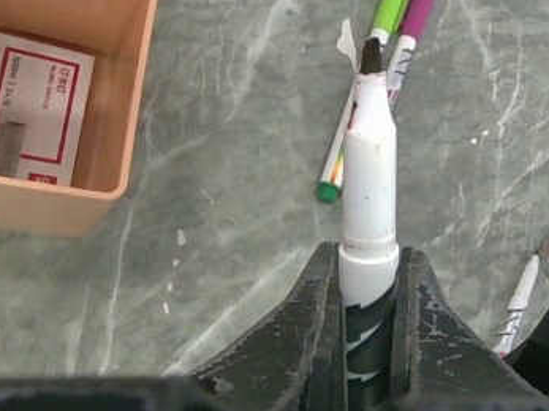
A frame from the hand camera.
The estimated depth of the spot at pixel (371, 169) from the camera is 103 millimeters.
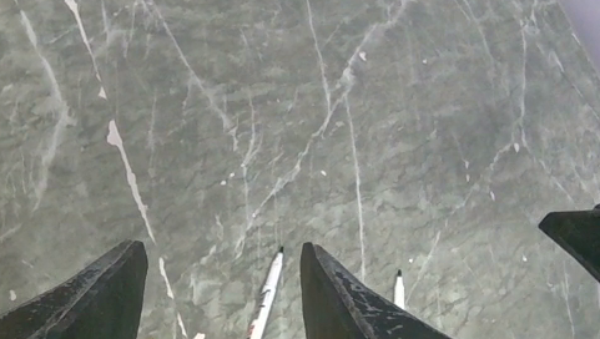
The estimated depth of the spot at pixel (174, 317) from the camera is 373 millimeters.
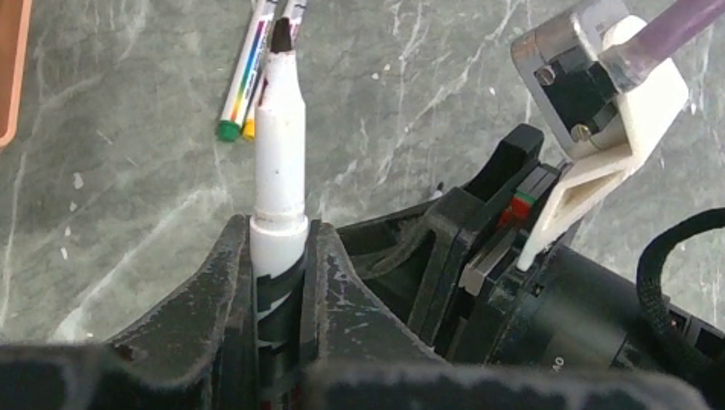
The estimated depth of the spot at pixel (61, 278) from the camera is 265 millimeters.
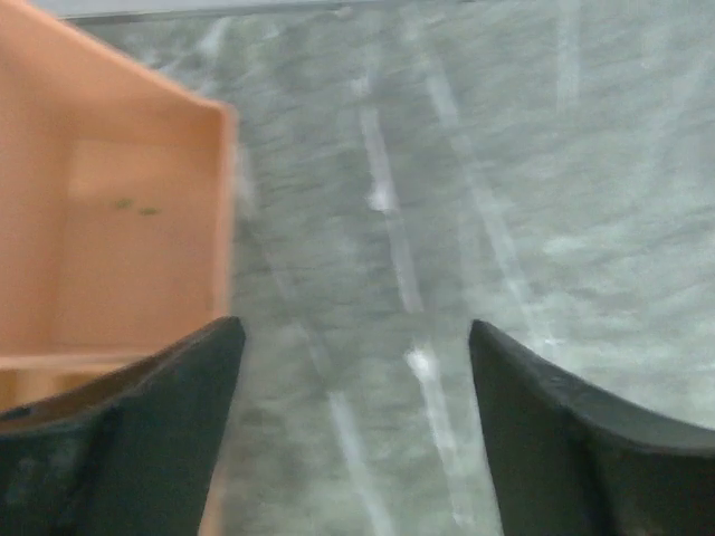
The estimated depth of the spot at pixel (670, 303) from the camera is 237 millimeters.
